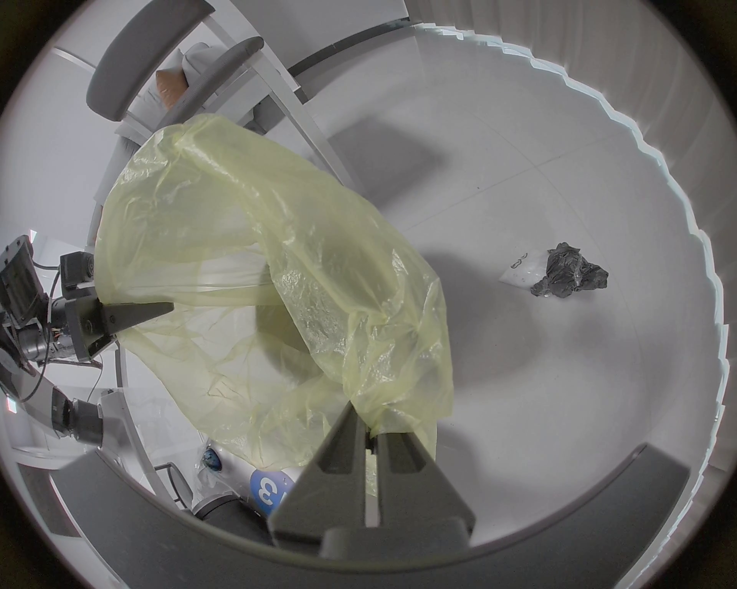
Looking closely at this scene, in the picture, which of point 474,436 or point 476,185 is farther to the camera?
point 476,185

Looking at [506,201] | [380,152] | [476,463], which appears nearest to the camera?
[476,463]

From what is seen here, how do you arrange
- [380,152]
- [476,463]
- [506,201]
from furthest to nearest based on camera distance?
[380,152]
[506,201]
[476,463]

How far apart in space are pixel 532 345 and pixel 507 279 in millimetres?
146

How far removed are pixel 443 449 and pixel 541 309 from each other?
0.359 meters

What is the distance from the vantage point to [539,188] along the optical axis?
0.360m

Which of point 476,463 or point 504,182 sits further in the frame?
point 504,182

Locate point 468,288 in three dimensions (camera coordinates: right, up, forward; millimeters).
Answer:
(210, 14, 390)

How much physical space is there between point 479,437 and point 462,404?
0.280ft

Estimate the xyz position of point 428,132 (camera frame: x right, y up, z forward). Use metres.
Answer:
(0.186, 0.500, 0.492)

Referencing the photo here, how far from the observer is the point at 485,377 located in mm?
347

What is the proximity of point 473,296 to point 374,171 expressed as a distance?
443 mm

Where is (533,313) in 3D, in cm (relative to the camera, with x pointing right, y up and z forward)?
(33.8, -3.8, 33.4)

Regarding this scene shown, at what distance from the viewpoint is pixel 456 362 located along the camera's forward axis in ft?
1.224

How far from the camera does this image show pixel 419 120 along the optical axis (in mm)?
514

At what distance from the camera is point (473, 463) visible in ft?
1.028

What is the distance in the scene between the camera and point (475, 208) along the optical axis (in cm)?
41.1

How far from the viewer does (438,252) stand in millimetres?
426

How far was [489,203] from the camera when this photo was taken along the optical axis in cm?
40.2

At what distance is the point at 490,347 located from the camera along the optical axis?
0.354 meters

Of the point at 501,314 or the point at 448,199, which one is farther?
the point at 448,199

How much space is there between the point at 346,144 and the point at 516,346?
779mm

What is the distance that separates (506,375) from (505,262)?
0.776 ft
